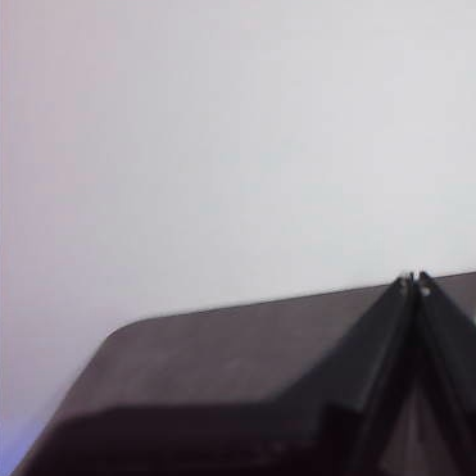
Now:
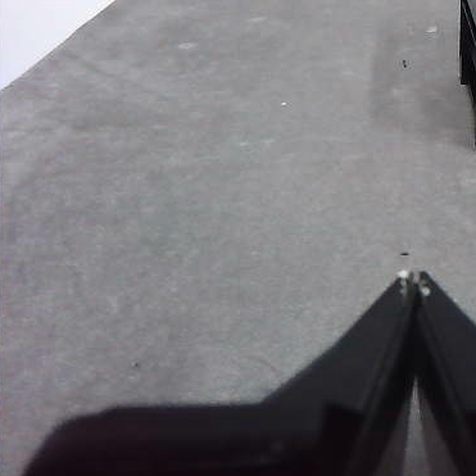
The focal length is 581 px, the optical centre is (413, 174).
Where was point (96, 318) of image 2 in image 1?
out of view
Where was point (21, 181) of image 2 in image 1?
out of view
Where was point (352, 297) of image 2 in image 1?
out of view
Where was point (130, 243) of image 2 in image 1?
out of view
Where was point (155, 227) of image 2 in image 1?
out of view
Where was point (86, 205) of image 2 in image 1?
out of view
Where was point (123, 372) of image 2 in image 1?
out of view
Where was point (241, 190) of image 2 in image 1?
out of view
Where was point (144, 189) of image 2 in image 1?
out of view
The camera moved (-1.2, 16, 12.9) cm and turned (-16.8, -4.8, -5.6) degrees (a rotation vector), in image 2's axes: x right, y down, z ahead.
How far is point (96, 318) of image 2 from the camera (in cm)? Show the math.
In image 1: out of view, so can't triangulate
Depth by eye ≈ 27.9 cm
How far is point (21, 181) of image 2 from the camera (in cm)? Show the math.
In image 1: out of view, so can't triangulate
Depth by eye ≈ 38.0 cm
